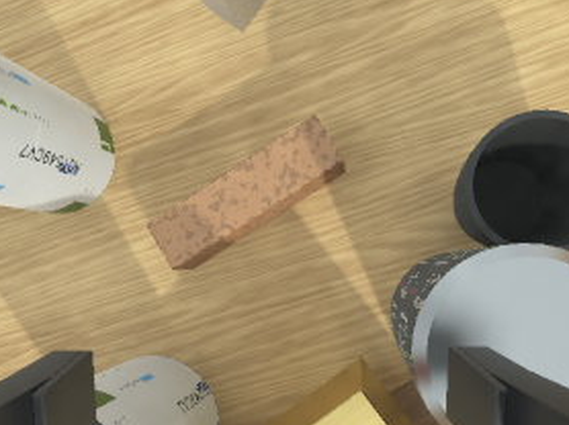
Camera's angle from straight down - 10 degrees
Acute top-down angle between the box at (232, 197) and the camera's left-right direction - 32 degrees
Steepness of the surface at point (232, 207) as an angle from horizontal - 0 degrees
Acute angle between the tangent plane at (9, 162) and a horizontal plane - 90 degrees
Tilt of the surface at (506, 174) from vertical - 89 degrees
